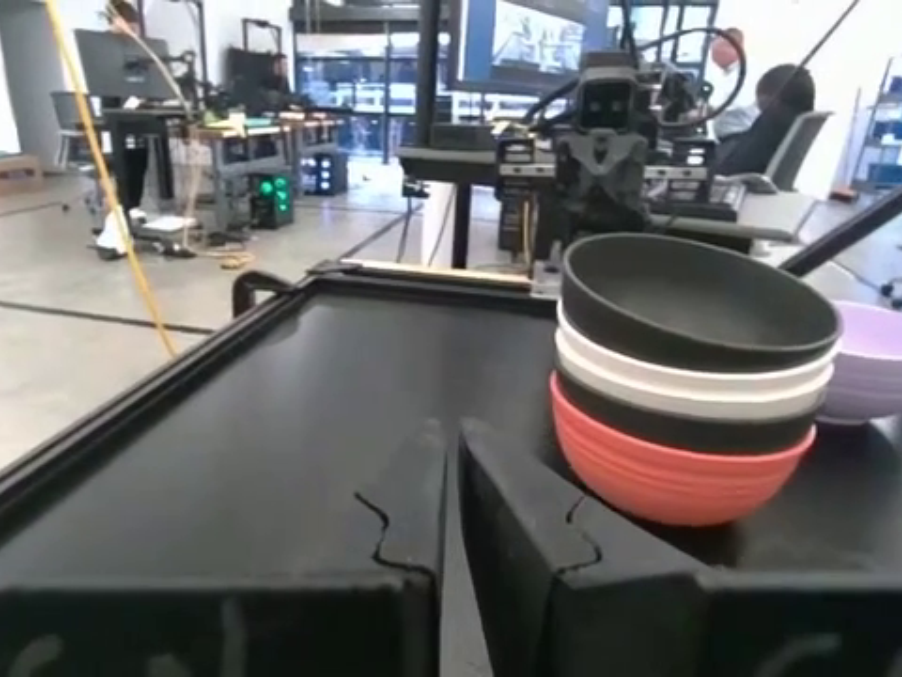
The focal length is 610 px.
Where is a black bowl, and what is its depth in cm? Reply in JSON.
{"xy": [722, 439], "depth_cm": 30.7}
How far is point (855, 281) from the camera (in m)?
3.458
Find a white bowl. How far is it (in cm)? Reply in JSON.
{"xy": [773, 405], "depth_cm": 30.1}
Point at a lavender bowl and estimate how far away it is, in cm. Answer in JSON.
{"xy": [893, 384], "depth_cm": 45.0}
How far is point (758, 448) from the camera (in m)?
0.307
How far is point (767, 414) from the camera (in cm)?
30.2
